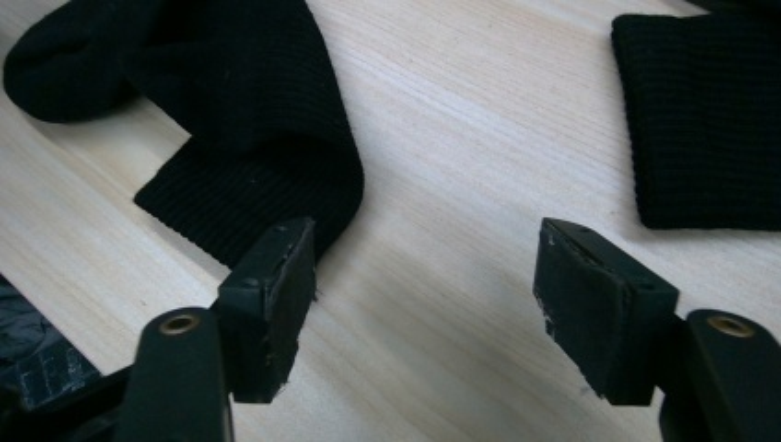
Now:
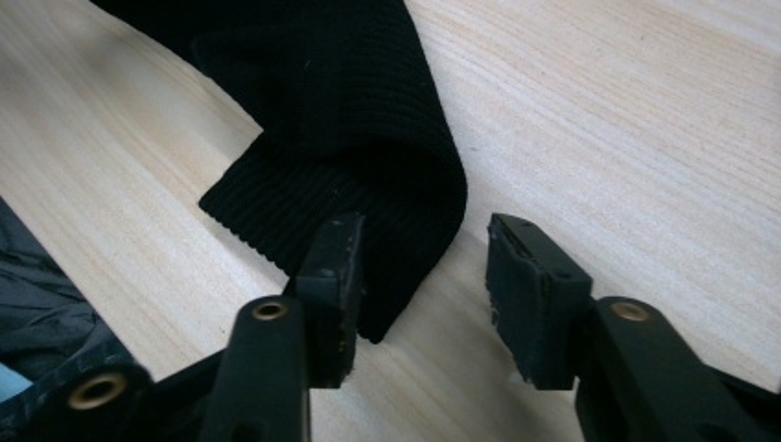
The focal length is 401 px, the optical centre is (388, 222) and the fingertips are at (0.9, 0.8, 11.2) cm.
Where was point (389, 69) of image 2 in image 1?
[293, 73]
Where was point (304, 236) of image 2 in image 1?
[223, 218]
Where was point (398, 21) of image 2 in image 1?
[304, 33]
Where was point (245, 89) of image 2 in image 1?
[169, 97]
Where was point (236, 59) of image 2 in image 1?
[161, 72]
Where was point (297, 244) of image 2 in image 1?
[216, 225]
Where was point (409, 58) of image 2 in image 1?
[311, 63]
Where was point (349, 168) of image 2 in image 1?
[265, 161]
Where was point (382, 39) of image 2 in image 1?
[289, 49]
